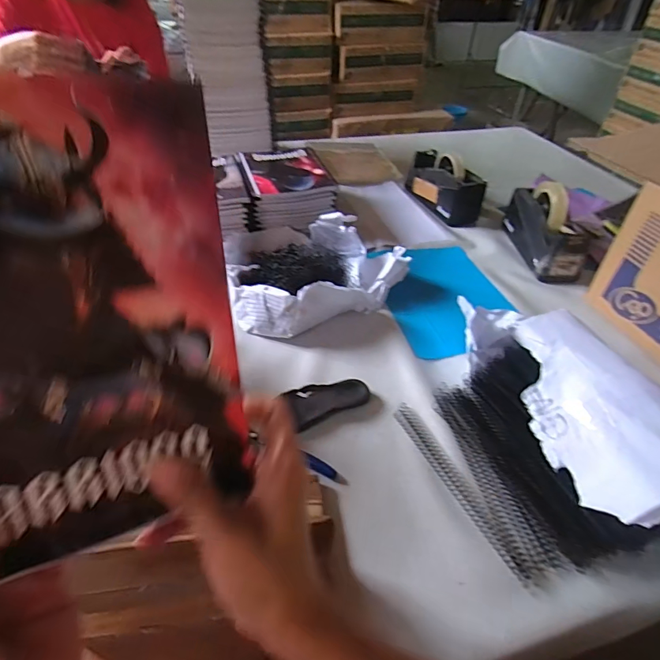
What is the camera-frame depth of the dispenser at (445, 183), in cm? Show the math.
Edge pixels: (414, 158), (480, 215)
Physical size across the view ≈ 19.5 cm
Size in pixels = √((480 − 414)² + (215 − 158)²) = 87 px
Focal length ≈ 430 px
Distance = focal length × physical size ÷ size in pixels = 430 × 19.5 ÷ 87 = 96.4 cm
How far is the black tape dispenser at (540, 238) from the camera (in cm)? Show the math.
Edge pixels: (523, 187), (571, 283)
Physical size across the view ≈ 20.3 cm
Size in pixels = √((571 − 523)² + (283 − 187)²) = 107 px
Distance = focal length × physical size ÷ size in pixels = 430 × 20.3 ÷ 107 = 81.6 cm
